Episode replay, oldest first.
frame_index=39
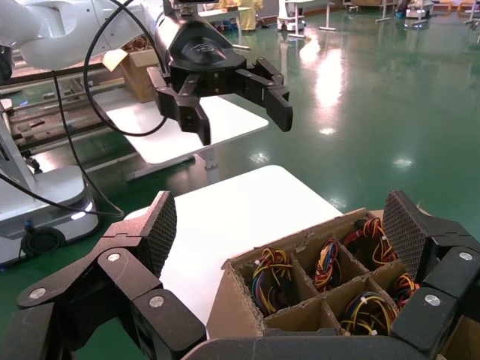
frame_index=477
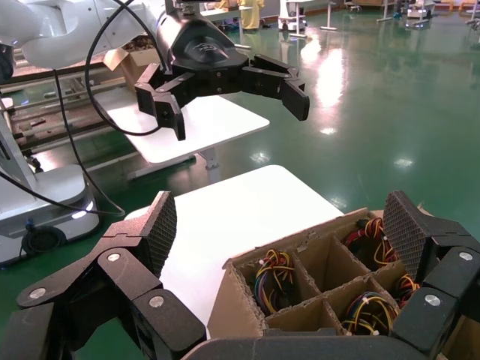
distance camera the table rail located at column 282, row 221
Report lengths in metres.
~1.00 m
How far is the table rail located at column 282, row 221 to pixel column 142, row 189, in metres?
~1.70 m
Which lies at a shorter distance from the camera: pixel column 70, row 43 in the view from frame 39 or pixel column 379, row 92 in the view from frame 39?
Pixel column 70, row 43 in the view from frame 39
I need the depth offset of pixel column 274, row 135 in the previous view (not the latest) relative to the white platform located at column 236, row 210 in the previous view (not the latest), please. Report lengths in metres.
~2.08 m
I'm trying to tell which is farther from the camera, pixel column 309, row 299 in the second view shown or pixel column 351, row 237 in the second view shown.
Pixel column 351, row 237 in the second view shown
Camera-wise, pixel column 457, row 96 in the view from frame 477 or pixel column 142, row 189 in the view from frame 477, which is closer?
Pixel column 142, row 189 in the view from frame 477
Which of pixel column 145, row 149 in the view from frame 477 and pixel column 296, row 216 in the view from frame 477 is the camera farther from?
Pixel column 145, row 149 in the view from frame 477
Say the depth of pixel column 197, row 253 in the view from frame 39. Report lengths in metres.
~0.92 m
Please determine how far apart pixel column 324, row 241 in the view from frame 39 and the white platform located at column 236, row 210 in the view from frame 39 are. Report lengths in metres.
~0.57 m
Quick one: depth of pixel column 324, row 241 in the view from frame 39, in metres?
~0.52 m
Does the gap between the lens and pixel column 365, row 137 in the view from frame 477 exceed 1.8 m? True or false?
True
